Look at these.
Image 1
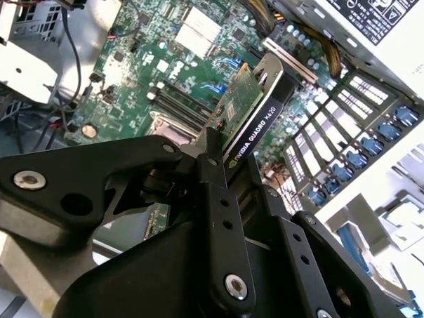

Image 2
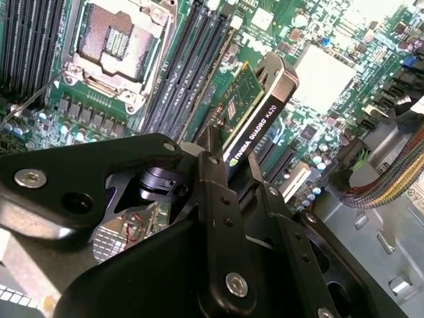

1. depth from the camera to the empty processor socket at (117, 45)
approx. 22.1 cm
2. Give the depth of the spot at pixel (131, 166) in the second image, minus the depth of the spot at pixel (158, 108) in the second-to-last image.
-30.8 cm
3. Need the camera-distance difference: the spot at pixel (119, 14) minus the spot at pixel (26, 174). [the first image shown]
approx. 27.1 cm
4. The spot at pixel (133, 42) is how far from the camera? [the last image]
approx. 21.9 cm
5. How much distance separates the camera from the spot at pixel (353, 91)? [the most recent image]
approx. 23.4 cm
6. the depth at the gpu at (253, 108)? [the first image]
approx. 13.1 cm
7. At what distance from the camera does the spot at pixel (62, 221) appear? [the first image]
approx. 6.2 cm
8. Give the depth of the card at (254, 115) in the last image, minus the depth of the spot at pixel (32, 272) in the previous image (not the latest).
6.6 cm
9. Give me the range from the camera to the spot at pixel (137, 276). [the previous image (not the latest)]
approx. 6.2 cm
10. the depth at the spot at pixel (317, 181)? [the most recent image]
approx. 27.7 cm
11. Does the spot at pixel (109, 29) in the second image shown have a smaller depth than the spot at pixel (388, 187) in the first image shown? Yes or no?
yes
